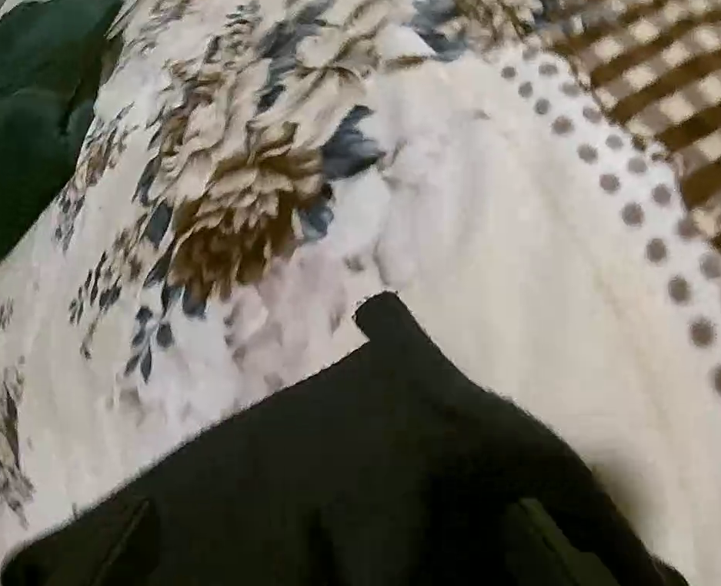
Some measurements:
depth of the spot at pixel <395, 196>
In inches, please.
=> I'd say 11.2 in.
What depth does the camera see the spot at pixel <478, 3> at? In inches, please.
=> About 12.3 in.
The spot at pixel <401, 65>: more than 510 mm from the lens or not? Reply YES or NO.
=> NO
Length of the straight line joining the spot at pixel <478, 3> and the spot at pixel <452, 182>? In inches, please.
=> About 6.9 in, straight-line.
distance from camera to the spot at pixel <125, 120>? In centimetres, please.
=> It's about 59.2 cm away.
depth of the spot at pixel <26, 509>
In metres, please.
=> I'd say 0.401 m.
